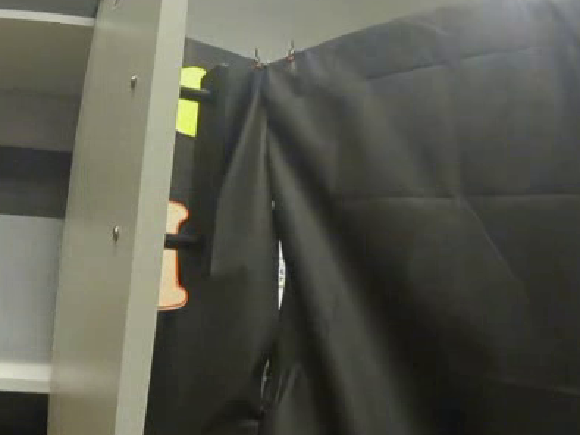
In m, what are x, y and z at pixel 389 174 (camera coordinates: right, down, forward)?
(0.231, -0.118, 1.057)

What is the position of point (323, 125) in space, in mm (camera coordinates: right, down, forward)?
(102, -277, 1240)

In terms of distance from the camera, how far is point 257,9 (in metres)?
1.540

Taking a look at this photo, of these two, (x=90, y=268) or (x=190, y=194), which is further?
(x=190, y=194)

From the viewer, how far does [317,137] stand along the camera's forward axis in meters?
1.244

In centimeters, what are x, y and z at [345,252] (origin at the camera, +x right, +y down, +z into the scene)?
(13.2, 8.6, 110.8)

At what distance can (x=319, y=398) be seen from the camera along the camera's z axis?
1.061 meters

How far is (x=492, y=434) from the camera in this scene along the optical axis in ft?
2.517

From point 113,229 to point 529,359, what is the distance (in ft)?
2.652

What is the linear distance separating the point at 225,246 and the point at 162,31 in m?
1.046

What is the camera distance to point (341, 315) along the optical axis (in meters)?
1.077

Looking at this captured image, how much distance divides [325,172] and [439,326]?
51.4 cm

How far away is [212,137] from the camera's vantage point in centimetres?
132.2

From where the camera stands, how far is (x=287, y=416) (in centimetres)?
109.5

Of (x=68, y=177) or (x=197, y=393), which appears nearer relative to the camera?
(x=68, y=177)

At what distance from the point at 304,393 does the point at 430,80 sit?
91.1 cm

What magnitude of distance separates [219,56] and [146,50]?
1.296 meters

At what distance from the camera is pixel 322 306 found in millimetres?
1115

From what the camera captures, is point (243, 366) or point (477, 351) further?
point (243, 366)

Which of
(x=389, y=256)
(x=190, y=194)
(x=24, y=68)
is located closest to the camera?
(x=24, y=68)

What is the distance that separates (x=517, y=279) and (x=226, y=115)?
0.942m

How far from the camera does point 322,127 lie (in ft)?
4.073

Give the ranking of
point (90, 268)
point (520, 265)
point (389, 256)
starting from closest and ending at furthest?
point (90, 268)
point (520, 265)
point (389, 256)
